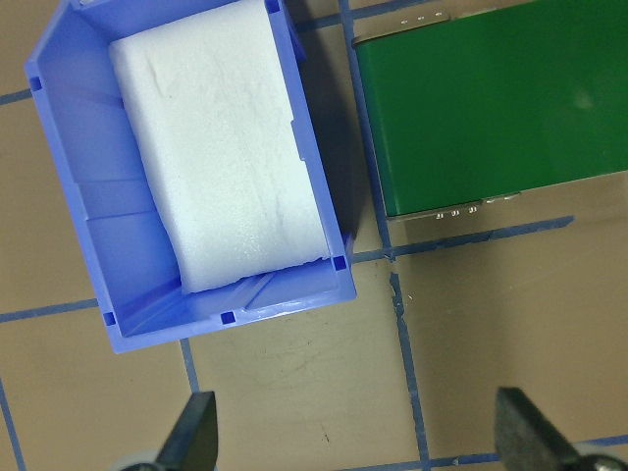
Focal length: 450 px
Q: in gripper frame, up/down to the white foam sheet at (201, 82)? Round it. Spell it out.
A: Seventeen centimetres up.
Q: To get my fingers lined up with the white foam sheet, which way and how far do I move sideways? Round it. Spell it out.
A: Twelve centimetres left.
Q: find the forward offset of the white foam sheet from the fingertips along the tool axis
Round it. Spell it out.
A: Thirty centimetres.
